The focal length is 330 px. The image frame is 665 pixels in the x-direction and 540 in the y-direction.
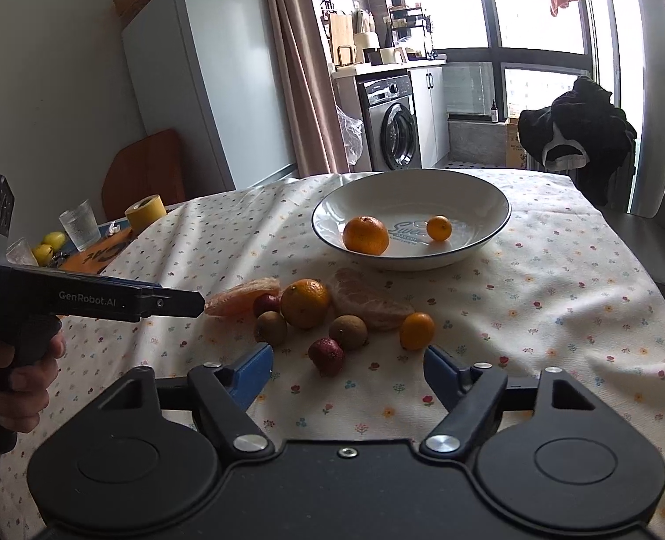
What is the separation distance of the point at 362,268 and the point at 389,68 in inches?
67.67

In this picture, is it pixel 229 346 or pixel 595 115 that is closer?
pixel 229 346

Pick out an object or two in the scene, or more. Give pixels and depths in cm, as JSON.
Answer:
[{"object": "counter", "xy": [558, 288], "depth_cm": 22.8}, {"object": "soft pomelo segment", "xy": [369, 299], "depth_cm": 24.4}, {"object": "round longan", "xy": [348, 331], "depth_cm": 22.4}, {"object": "white bowl", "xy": [492, 192], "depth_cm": 32.1}]

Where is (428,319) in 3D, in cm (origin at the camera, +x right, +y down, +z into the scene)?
(6.5, 3.4, 21.5)

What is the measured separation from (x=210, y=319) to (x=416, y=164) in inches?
80.27

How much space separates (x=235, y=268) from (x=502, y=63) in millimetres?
2711

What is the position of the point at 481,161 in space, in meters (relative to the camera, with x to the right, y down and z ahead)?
(1.243, -0.915, 2.455)

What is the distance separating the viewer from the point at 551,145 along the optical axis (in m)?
0.880

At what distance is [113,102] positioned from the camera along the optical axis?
102.5cm

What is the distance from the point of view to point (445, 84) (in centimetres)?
235.2

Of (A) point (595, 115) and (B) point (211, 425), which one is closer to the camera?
(B) point (211, 425)

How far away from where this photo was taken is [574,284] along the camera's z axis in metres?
0.227

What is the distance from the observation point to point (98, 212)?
111.8cm

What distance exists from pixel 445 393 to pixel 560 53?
2.776m

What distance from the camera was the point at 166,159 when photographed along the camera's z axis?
1.025 m

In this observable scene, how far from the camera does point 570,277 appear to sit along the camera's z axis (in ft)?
0.766

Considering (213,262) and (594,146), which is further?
(594,146)

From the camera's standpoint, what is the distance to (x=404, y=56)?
1750mm
